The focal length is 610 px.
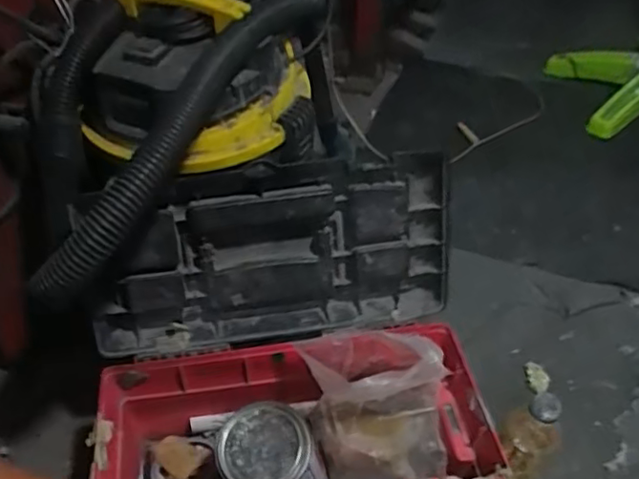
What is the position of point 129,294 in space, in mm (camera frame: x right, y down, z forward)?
(-225, 65, 690)

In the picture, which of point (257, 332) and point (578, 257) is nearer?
point (257, 332)

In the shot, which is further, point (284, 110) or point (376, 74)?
point (376, 74)

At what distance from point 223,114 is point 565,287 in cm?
64.8

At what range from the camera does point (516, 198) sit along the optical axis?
1195mm

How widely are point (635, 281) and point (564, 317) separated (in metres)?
0.151

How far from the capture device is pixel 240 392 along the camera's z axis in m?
0.756

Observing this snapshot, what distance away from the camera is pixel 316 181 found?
69.8 centimetres

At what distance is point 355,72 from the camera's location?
5.019ft

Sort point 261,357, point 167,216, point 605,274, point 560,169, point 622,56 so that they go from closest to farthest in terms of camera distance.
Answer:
1. point 167,216
2. point 261,357
3. point 605,274
4. point 560,169
5. point 622,56

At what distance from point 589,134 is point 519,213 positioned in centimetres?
29.2

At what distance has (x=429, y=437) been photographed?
703mm

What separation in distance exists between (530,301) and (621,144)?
0.506 m

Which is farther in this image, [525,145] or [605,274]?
[525,145]

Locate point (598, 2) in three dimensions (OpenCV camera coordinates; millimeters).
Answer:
(726, -624, 1735)

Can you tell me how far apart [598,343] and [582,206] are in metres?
0.334

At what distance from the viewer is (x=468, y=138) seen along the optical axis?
4.408ft

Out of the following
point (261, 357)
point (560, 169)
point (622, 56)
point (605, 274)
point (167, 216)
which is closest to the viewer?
point (167, 216)

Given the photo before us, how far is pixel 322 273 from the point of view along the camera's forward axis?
2.416 feet

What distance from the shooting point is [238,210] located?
684mm

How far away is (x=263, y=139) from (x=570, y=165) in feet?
2.606

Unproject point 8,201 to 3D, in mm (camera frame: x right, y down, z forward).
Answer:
(-409, -50, 754)

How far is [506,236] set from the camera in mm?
1107
